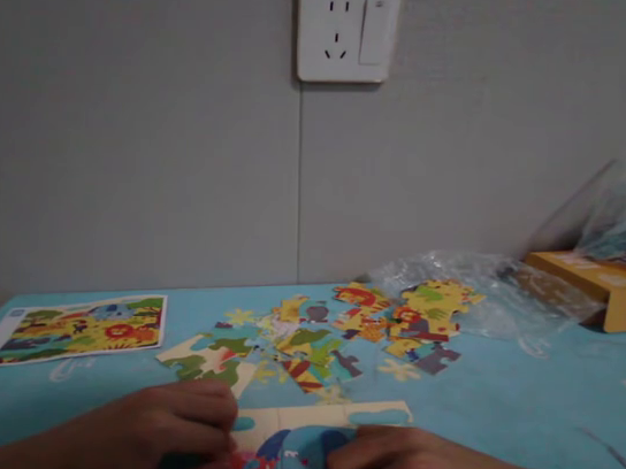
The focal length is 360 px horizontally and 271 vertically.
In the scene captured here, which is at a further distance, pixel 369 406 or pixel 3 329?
pixel 3 329

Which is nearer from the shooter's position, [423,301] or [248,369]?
[248,369]

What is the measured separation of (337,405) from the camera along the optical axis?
260 mm

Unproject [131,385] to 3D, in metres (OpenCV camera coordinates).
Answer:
(-0.155, 0.168, 0.267)

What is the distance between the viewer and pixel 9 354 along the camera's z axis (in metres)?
0.308

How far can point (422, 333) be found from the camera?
356mm

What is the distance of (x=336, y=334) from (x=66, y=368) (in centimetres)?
26.6

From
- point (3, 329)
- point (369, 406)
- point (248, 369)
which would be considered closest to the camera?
point (369, 406)

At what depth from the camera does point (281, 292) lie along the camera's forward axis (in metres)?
0.461

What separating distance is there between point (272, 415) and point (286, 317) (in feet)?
0.532

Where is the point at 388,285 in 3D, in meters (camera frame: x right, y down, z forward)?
(0.094, 0.086, 0.450)

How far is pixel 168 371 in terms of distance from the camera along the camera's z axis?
0.289m

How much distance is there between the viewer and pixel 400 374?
0.301m

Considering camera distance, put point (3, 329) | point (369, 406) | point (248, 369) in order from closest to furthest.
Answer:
1. point (369, 406)
2. point (248, 369)
3. point (3, 329)

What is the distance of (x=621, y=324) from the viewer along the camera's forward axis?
0.383 meters

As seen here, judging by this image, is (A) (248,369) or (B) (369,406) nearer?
(B) (369,406)

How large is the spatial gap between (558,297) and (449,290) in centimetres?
11.5

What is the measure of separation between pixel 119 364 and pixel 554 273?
1.600ft

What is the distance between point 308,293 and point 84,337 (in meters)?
0.265

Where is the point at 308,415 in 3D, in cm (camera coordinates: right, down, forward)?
(-0.3, 18.5, 24.6)

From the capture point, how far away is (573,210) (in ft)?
1.602

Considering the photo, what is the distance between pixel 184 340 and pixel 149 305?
3.95 inches

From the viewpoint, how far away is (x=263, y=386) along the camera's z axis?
0.913 feet
